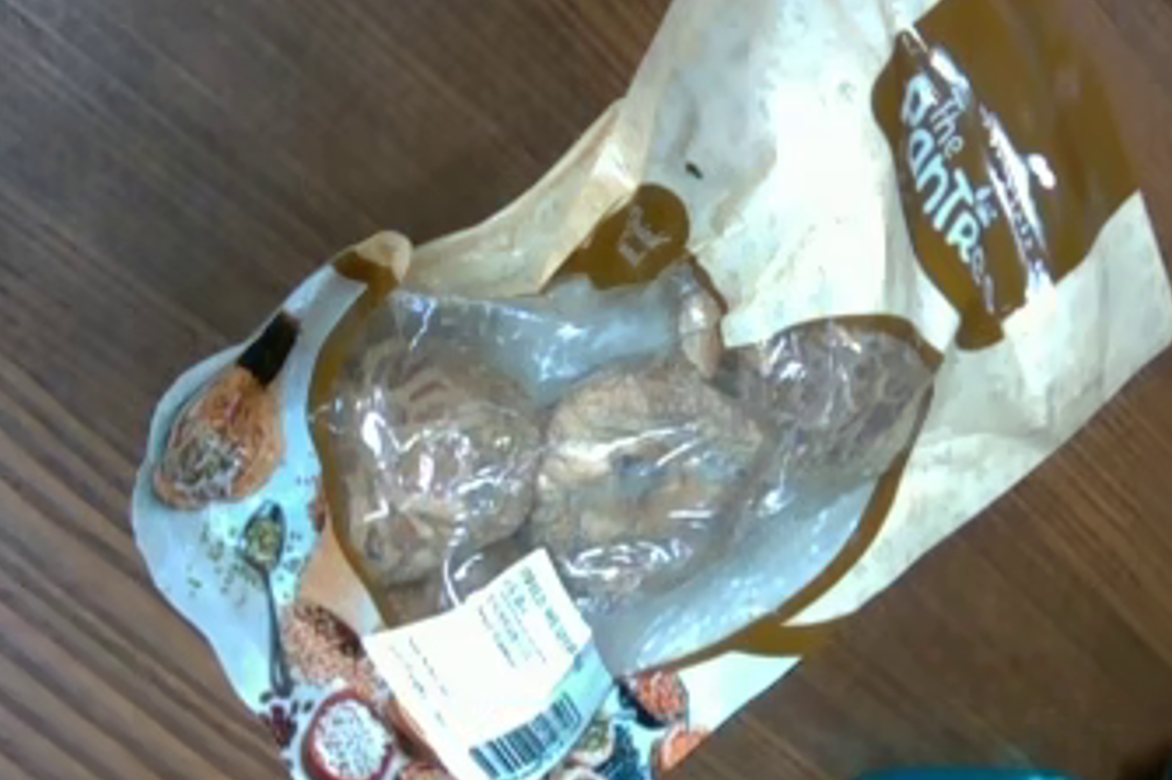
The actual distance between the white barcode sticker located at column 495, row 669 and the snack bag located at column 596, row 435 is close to 4.8 cm.
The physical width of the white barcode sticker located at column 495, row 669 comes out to 3.7 cm.
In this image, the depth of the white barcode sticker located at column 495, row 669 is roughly 21.5 cm.
